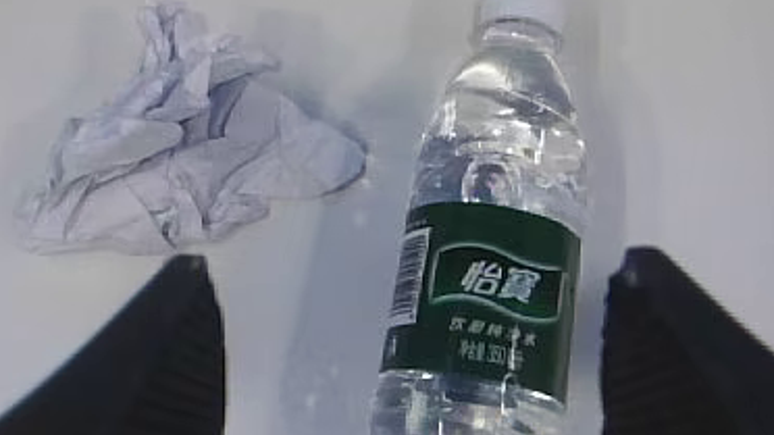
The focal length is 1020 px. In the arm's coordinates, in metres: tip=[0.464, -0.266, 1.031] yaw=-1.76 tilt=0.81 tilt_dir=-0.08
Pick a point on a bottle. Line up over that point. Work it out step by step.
Bottle: at (475, 371)
Where the gripper would land: (464, 395)
Gap right in the image: about 0.004 m
Gap up in the image: about 0.007 m
Image right, in the arm's axes = (cos(yaw), sin(yaw)) = (cos(-1.76), sin(-1.76)) = (-0.188, -0.982)
Image up, in the arm's axes = (-sin(yaw), cos(yaw)) = (0.982, -0.188)
Move = gap right * image right + gap up * image up = 0.004 * (-0.188, -0.982) + 0.007 * (0.982, -0.188) = (0.006, -0.005) m
Target = tip + move = (0.464, -0.266) + (0.006, -0.005) = (0.470, -0.271) m
Length of the move = sqrt(0.006^2 + (-0.005)^2) = 0.008 m
Lined up already (within 0.02 m)? 0.008 < 0.02, so yes
